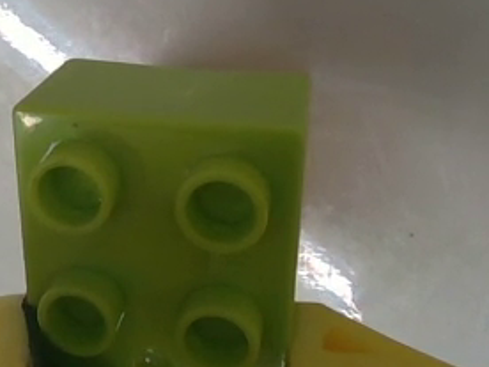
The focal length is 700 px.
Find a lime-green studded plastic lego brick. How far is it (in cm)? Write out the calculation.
Position in the image: (162, 174)
Edges: (27, 285), (292, 301)
Apparent size = sqrt((292 - 27)^2 + (301 - 285)^2) = 265 px
True size: about 3.1 cm
Depth = focal length * true size / apparent size = 700 * 3.1 / 265 = 8.2 cm
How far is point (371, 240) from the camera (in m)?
0.135
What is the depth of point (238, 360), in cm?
7.7
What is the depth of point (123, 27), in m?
0.131
